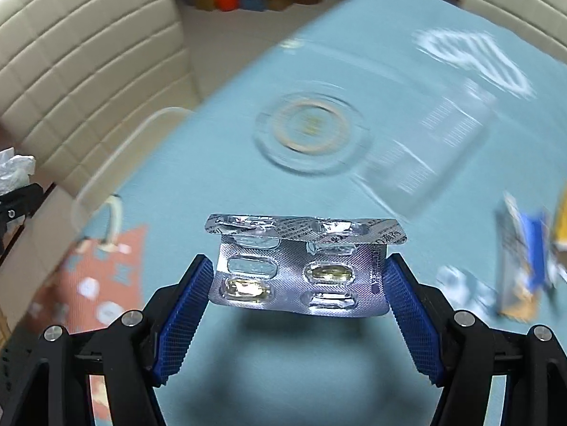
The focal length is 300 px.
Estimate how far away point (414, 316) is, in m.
0.08
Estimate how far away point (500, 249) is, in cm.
17.2
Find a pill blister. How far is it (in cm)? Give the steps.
Location: (304, 265)
Opposite edges: (303, 313), (306, 217)
Span in pixels = √((306 − 303)² + (313 − 217)²) = 96 px
Physical span ≈ 4.0 cm
Distance from the camera = focal length × physical span ÷ span in pixels = 300 × 4.0 ÷ 96 = 12.5 cm
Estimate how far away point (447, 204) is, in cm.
19.3
